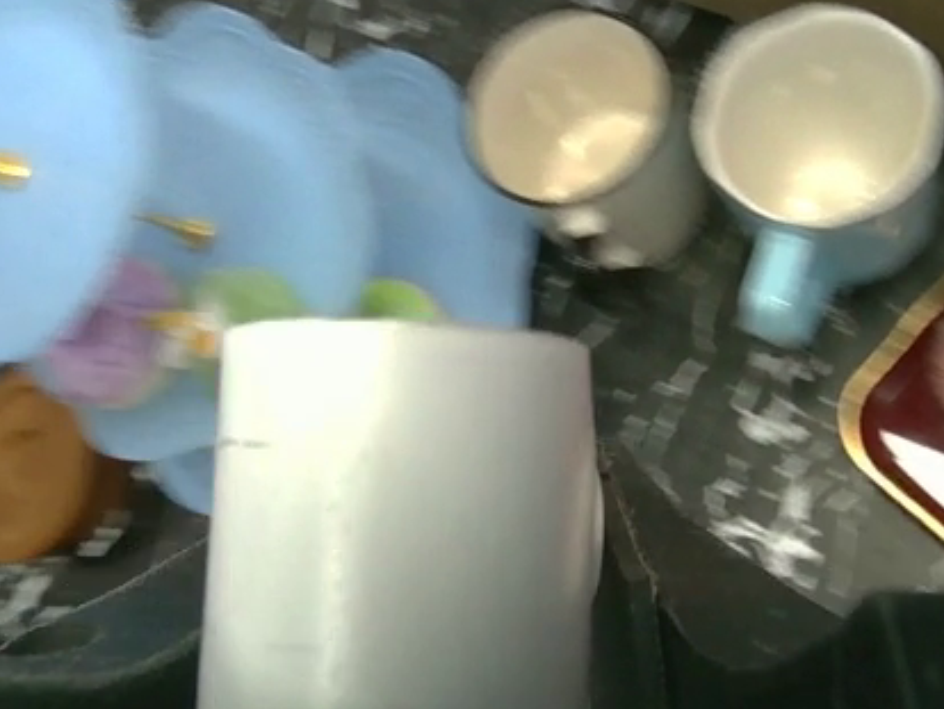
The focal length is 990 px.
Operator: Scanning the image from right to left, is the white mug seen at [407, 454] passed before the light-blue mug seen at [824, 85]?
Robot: no
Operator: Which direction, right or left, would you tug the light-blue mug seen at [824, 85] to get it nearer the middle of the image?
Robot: left
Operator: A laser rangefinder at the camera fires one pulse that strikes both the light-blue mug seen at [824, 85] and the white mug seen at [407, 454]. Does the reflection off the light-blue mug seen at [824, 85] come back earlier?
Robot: no
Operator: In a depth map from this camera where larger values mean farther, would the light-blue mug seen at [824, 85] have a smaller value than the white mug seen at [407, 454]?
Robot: no
